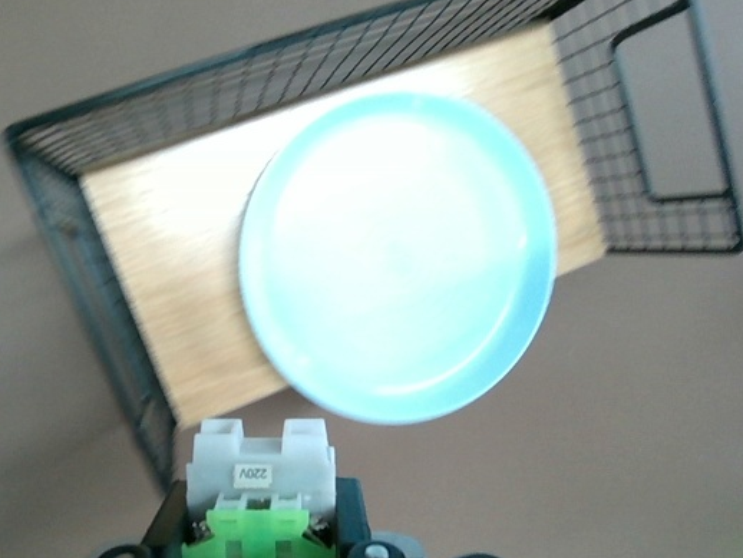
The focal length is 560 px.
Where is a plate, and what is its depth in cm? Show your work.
Location: (398, 237)
Edges: (398, 93), (398, 422)
Apparent span = 422 - 93 = 329 px
Actual span: about 18.3 cm
Distance = focal length * actual span / apparent span = 560 * 18.3 / 329 = 31.1 cm
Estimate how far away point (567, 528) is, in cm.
56.8
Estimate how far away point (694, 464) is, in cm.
59.3
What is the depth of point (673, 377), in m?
0.575
